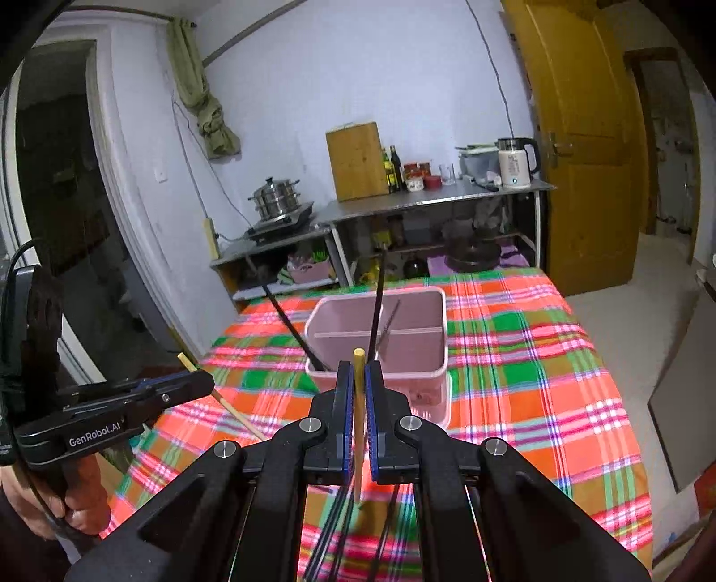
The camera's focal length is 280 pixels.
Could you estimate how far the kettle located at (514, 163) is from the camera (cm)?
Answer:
95.7 centimeters.
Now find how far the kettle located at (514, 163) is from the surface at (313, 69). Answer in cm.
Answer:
124.4 centimeters.
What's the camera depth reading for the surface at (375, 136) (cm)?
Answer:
133.9 centimeters.
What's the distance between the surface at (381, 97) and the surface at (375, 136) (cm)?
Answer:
26.3 centimeters.
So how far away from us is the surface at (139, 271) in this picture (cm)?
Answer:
113.3 centimeters.
